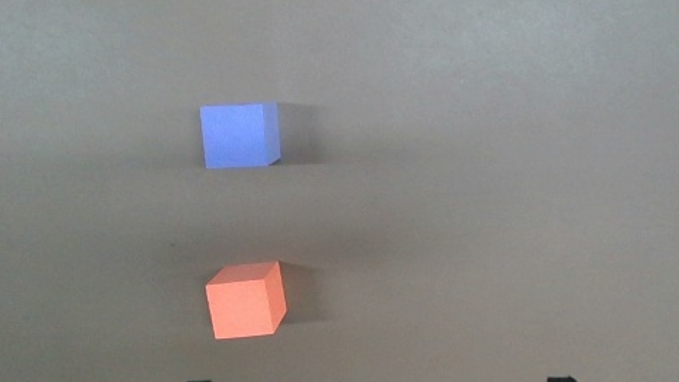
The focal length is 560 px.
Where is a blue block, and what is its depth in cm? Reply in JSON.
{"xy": [238, 131], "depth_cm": 54.0}
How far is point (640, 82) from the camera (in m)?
0.590
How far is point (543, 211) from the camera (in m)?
0.620
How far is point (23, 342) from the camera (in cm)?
65.8
